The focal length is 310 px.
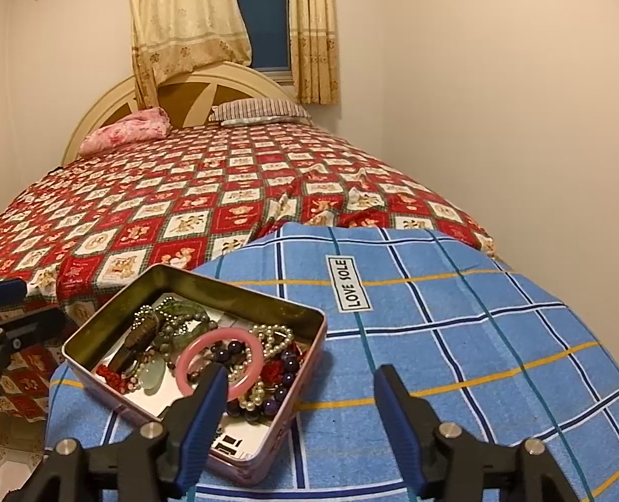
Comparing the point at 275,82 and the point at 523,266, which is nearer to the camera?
the point at 523,266

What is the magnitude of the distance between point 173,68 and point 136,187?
1.51 meters

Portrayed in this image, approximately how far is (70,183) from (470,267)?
4.538 ft

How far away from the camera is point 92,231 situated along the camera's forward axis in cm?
52.0

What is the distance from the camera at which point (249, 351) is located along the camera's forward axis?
0.797 ft

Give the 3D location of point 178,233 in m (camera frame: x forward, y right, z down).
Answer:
(0.486, -0.221, -0.035)

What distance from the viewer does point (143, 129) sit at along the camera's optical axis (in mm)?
1572

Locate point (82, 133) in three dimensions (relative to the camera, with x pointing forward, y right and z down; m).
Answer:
(1.707, -1.650, -0.955)

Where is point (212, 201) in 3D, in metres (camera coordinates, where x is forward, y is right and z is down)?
(0.583, -0.191, -0.101)

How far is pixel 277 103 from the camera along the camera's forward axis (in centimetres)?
186.3

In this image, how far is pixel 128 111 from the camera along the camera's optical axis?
177.2 cm

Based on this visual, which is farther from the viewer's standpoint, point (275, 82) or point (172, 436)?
point (275, 82)

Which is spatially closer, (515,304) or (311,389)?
(311,389)

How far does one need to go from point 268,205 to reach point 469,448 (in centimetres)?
51.8

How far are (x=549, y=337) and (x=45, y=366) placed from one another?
848 mm

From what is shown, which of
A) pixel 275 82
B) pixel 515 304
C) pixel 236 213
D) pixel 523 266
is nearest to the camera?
pixel 515 304

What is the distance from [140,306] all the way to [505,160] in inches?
61.52

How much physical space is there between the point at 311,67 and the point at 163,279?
216.0cm

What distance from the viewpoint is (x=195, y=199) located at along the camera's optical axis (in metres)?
0.60

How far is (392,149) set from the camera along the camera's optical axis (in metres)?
2.29

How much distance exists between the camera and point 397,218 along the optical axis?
1.766ft

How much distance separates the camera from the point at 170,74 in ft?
5.66

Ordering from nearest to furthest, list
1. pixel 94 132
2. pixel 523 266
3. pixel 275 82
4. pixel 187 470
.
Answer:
pixel 187 470, pixel 523 266, pixel 94 132, pixel 275 82
